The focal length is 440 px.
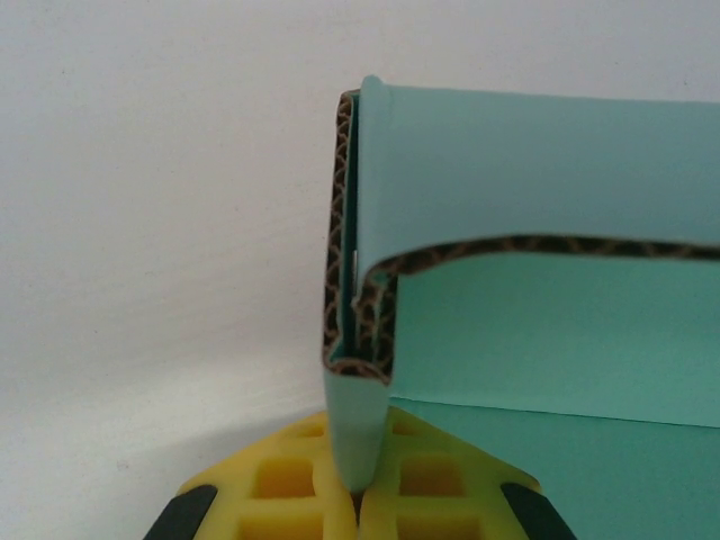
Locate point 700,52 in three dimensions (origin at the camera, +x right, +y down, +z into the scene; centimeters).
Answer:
(13.7, -8.7, 17.5)

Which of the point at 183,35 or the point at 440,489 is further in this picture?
the point at 183,35

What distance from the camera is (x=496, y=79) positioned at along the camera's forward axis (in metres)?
0.164

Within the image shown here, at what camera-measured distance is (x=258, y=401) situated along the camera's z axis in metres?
0.149

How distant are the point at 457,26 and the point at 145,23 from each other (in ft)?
0.365

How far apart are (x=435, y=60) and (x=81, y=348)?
15.9 centimetres

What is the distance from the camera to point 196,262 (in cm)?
14.9

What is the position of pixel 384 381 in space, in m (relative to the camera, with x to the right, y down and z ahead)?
(0.004, 0.014, 0.056)

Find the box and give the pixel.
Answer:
(540, 169)

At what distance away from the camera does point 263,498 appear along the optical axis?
62 mm

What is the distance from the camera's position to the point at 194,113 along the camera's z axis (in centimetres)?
15.1

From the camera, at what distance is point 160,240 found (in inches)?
5.82

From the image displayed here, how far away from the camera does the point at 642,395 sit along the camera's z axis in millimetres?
128

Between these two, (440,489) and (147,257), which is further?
(147,257)

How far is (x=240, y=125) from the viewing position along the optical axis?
15.3 cm

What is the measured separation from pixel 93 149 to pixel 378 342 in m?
0.137

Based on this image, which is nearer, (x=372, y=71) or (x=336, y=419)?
(x=336, y=419)

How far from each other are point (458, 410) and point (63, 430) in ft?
0.418
